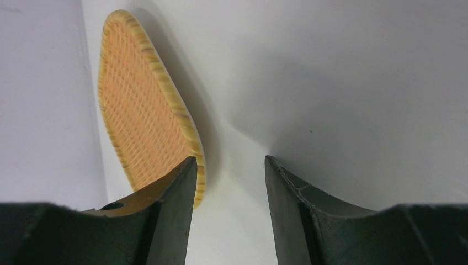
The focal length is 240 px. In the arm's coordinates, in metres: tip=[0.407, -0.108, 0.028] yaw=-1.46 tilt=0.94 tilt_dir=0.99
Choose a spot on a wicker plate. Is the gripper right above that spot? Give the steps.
Wicker plate: pixel (152, 130)
Spot straight below the gripper: (252, 150)
Offset right in the image ≈ -0.145 m
Offset up in the image ≈ -0.020 m (measured in the arm's xy plane; from this camera angle, the point appears above the landing spot)
Image right, in the arm's axes = (cos(yaw), sin(yaw)) = (cos(-1.46), sin(-1.46)) = (0.111, -0.994)
Image up, in the arm's axes = (-sin(yaw), cos(yaw)) = (0.994, 0.111)
Move = offset right · image right + offset up · image up = -0.145 · (0.111, -0.994) + (-0.020) · (0.994, 0.111) = (-0.036, 0.142) m
Target = tip + move = (0.407, -0.108) + (-0.036, 0.142) = (0.371, 0.034) m
Distance to move = √((-0.036)² + 0.142²) = 0.146 m
Lined up (within 0.02 m)? 0.146 ≥ 0.02, so no
